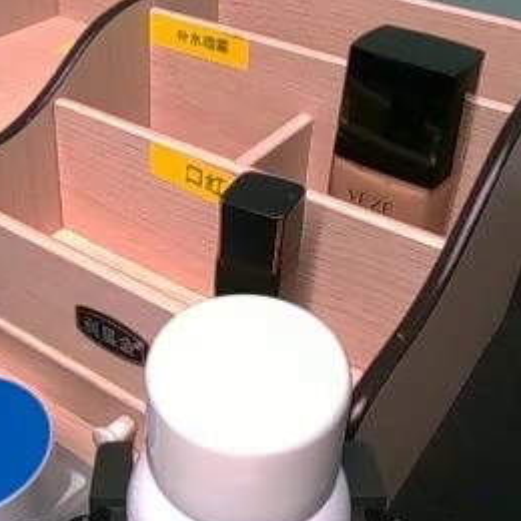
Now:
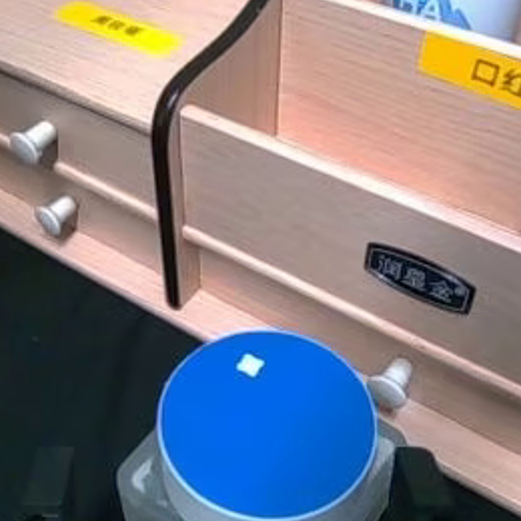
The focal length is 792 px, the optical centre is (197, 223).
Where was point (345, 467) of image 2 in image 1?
[9, 480]
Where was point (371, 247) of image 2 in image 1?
[78, 309]
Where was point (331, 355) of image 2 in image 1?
[32, 397]
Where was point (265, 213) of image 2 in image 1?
[8, 281]
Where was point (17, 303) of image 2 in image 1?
out of view
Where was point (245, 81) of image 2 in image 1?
[21, 178]
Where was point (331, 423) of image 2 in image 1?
[12, 448]
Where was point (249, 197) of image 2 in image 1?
out of view
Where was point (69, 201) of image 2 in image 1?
out of view
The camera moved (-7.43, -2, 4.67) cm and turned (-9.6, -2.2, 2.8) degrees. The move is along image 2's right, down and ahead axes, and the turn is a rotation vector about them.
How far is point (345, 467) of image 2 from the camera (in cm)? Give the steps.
Same point in image 1: (9, 480)
Lens distortion: small
Corrected for the turn = (9, 480) rotated by (9.6, 2.2, -2.8) degrees = (57, 346)
Parallax in x = 57 - 345 = -288 px
Pixels from centre = 57 - 197 = -140 px
Depth = (focal length × move right - pixels from centre × move ahead) / parallax = (792 × (-7.43) - (-140) × 4.67) / (-288) = (-5884.56 - (-653.8)) / (-288) = -5230.76 / (-288) = 18.2 cm
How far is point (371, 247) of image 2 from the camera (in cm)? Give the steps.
Same point in image 1: (78, 309)
Lens distortion: small
Corrected for the turn = (78, 309) rotated by (9.6, 2.2, -2.8) degrees = (111, 181)
Parallax in x = 111 - 371 = -260 px
Pixels from centre = 111 - 197 = -86 px
Depth = (focal length × move right - pixels from centre × move ahead) / parallax = (792 × (-7.43) - (-86) × 4.67) / (-260) = (-5884.56 - (-401.62)) / (-260) = -5482.94 / (-260) = 21.1 cm
